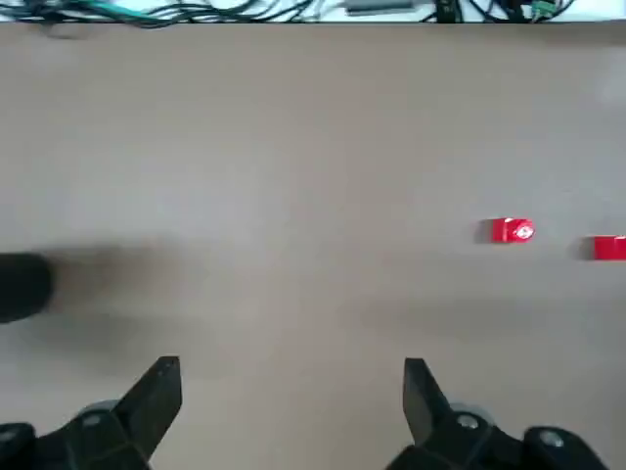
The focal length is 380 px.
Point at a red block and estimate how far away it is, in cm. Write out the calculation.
Location: (513, 230)
Edges: (513, 217), (513, 242)
Apparent span = 242 - 217 = 25 px
True span ~ 3.2 cm
Distance from the camera = focal length * true span / apparent span = 380 * 3.2 / 25 = 48.6 cm
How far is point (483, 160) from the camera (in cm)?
53.1
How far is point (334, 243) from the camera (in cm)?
54.2
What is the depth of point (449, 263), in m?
0.535
